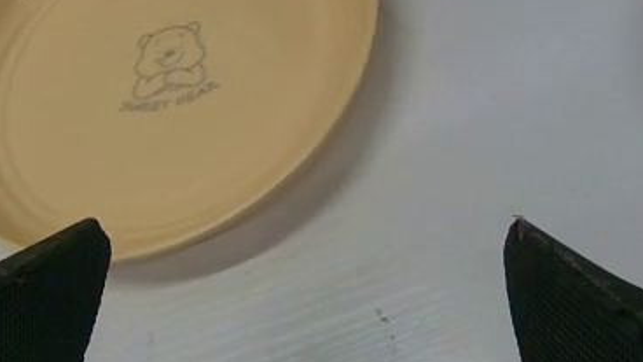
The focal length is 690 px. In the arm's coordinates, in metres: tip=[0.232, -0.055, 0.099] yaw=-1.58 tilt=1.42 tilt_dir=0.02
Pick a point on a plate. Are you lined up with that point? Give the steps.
Plate: pixel (163, 51)
Where the gripper would land if lowered straight down: (369, 341)
Gap right in the picture ≈ -0.087 m
Gap up in the picture ≈ 0.130 m
Picture right, in the arm's axes = (cos(yaw), sin(yaw)) = (cos(-1.58), sin(-1.58)) = (-0.009, -1.000)
Picture up, in the arm's axes = (-sin(yaw), cos(yaw)) = (1.000, -0.009)
Move = gap right · picture right + gap up · picture up = -0.087 · (-0.009, -1.000) + 0.130 · (1.000, -0.009) = (0.131, 0.086) m
Goal = tip + move = (0.232, -0.055) + (0.131, 0.086) = (0.363, 0.031) m
Distance to move = √(0.131² + 0.086²) = 0.157 m
Lined up (within 0.02 m)? 0.157 ≥ 0.02, so no
